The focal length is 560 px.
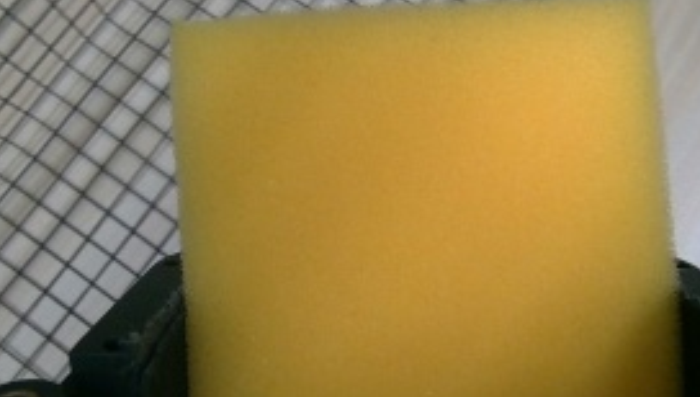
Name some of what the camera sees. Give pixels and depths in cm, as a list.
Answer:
- sponge (428,282): 7.4 cm

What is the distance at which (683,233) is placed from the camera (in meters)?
0.22

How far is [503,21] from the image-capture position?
0.256 ft

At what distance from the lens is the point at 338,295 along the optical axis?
0.244ft

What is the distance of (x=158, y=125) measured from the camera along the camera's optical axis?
23.6cm

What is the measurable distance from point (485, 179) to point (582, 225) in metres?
0.01

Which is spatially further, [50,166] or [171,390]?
[50,166]

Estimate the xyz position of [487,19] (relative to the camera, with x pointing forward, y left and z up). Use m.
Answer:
(0.078, -0.019, 0.024)

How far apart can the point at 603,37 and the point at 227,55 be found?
2.05 inches

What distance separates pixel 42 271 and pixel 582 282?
0.708ft

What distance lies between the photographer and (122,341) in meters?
0.07

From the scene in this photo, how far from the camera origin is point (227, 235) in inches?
3.00

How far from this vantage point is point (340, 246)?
75 mm

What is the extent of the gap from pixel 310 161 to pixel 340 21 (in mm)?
20

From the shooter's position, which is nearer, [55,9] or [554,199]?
[554,199]

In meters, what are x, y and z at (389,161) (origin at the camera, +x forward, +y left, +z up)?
(0.076, -0.005, 0.005)

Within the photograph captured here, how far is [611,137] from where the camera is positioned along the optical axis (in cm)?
7.7
